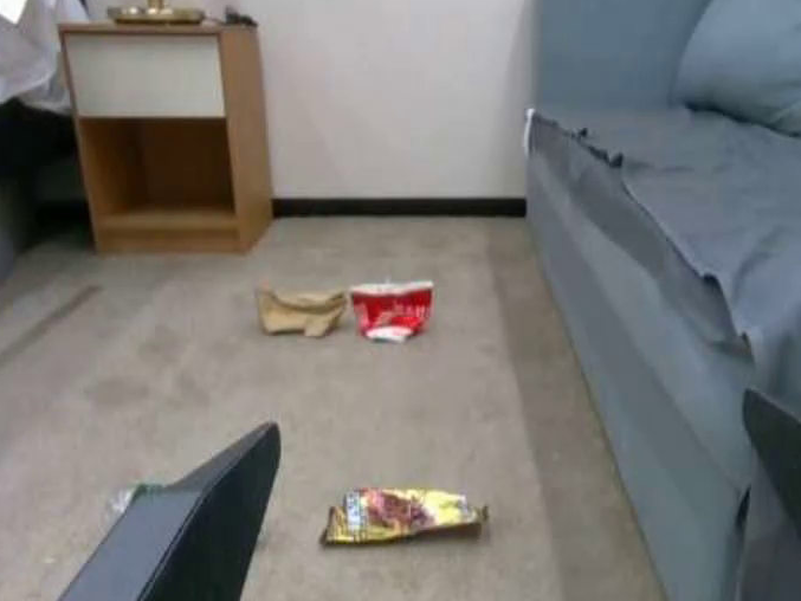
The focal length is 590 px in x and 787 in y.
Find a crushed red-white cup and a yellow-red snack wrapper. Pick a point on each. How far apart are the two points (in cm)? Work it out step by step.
Crushed red-white cup: at (392, 308), depth: about 117.3 cm
Yellow-red snack wrapper: at (402, 514), depth: about 73.4 cm
Difference across the image: about 23.1 cm
Depth difference = 117.3 - 73.4 = 43.9 cm
Straight-line distance = sqrt(difference across the image^2 + depth difference^2) = sqrt(23.1^2 + 43.9^2) = 49.6 cm
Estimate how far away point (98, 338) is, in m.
1.165
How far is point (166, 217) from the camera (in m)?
1.612
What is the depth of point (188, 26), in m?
1.402
